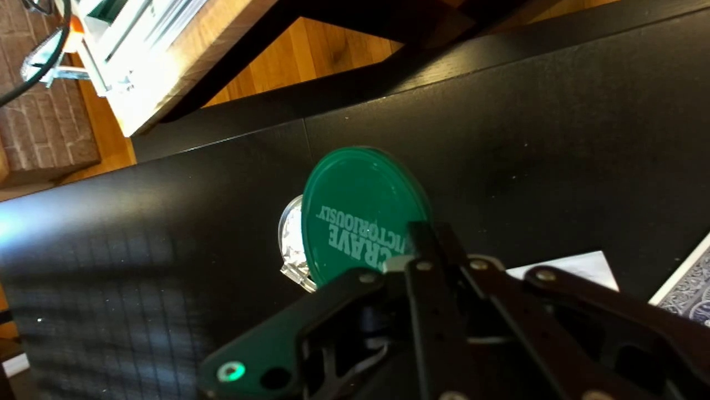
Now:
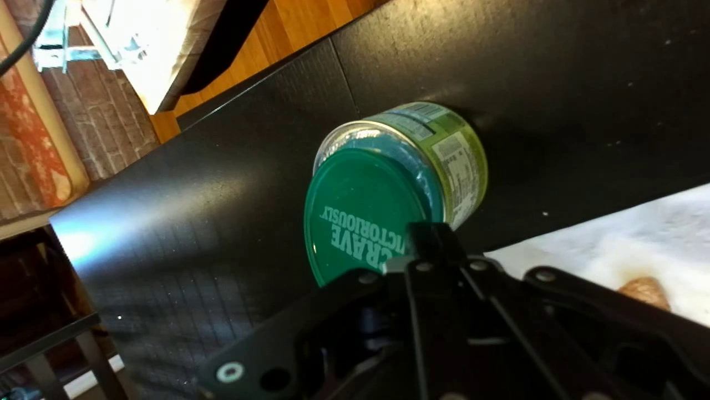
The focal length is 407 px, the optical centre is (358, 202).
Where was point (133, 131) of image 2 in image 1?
[67, 126]
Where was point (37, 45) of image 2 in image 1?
[31, 63]
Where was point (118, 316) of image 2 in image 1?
[38, 319]
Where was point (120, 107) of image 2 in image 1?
[57, 99]
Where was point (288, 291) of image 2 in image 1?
[232, 308]
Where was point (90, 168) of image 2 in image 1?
[12, 157]
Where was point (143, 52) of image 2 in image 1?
[131, 86]
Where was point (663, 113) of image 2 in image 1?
[508, 217]
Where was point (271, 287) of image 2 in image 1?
[217, 303]
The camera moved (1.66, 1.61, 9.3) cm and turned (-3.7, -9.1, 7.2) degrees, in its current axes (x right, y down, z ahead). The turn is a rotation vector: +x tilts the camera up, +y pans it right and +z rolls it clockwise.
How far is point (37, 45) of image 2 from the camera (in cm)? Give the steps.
Match in image 1: (31, 63)
Lens distortion: small
Without the rotation = (31, 63) rotated by (3.7, 9.1, -7.2) degrees = (106, 85)
Shift in x = 106 − 37 = 69 px
Pixels from centre = 106 − 358 = -252 px
Depth = (focal length × move right − pixels from centre × move ahead) ÷ shift = (407 × 1.66 − (-252) × 9.3) ÷ 69 = (675.62 − (-2343.6)) ÷ 69 = 3019.22 ÷ 69 = 43.8 cm
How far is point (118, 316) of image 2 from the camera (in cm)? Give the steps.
Match in image 1: (38, 319)
Lens distortion: small
Without the rotation = (38, 319) rotated by (3.7, 9.1, -7.2) degrees = (149, 312)
Shift in x = 149 − 118 = 31 px
Pixels from centre = 149 − 358 = -209 px
Depth = (focal length × move right − pixels from centre × move ahead) ÷ shift = (407 × 1.66 − (-209) × 9.3) ÷ 31 = (675.62 − (-1943.7)) ÷ 31 = 2619.32 ÷ 31 = 84.5 cm
